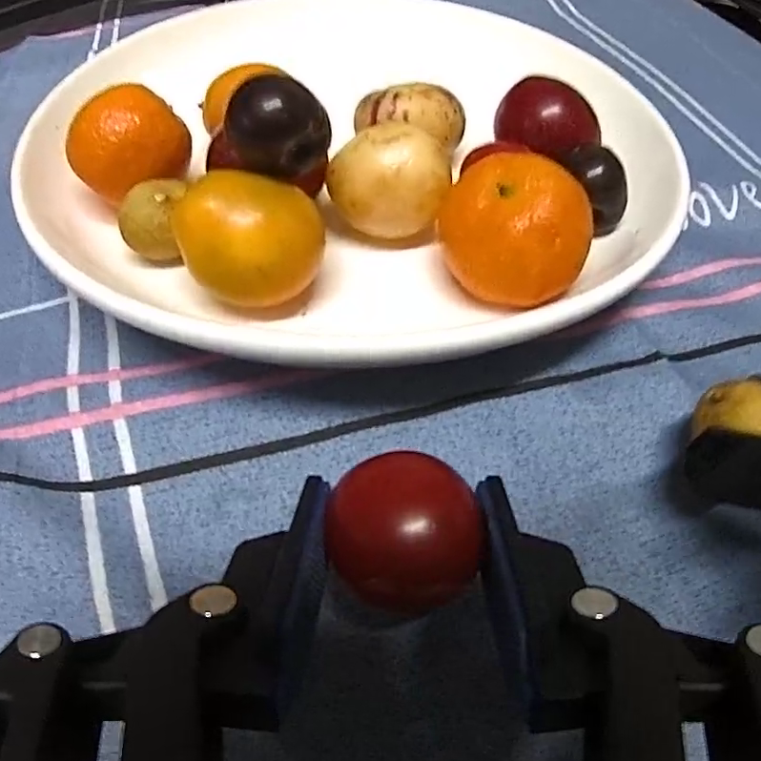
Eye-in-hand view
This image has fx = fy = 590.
distance camera the white plate
[inches] Answer in a sentence.
Answer: It's roughly 6.8 in from the lens.
For a 0.8 in opening, is the orange at (514, 220) narrow enough?
Answer: No
Can you tell whether the red tomato at (402, 518) is broader than 0.5 in?
Answer: Yes
What depth would a depth sensor at the camera report for the orange at (514, 220)? [inches] Answer in a sentence.
Answer: I'd say 5.9 in.
